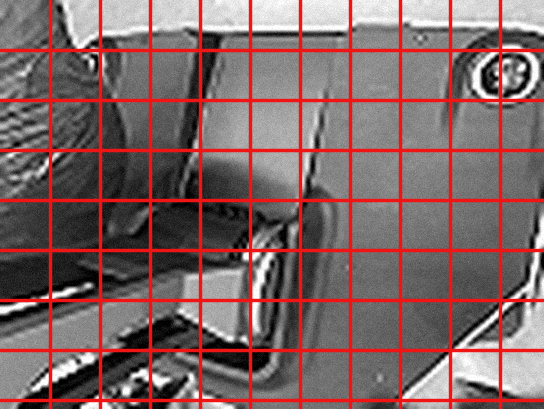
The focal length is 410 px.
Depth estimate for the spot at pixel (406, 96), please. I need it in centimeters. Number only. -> 41.8
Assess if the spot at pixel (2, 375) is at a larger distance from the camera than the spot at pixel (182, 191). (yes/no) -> No
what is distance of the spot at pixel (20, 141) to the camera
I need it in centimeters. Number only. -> 31.1
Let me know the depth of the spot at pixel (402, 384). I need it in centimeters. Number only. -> 39.7
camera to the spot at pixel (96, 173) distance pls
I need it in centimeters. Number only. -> 37.2
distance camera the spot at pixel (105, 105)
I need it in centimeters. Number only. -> 36.6
